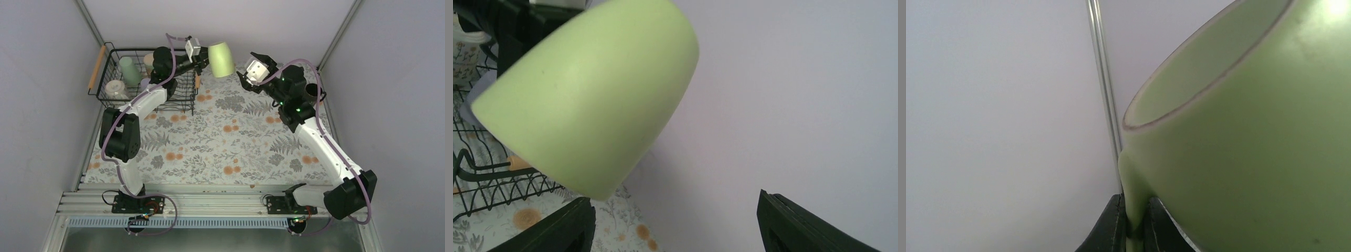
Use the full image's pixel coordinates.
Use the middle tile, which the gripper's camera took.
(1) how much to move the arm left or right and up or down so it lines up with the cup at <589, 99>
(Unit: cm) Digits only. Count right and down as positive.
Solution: [-3.8, -4.2]
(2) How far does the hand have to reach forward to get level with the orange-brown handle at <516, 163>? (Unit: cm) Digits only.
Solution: 15.1
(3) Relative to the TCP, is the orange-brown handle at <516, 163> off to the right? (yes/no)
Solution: no
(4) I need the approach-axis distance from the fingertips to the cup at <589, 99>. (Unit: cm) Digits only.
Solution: 1.6
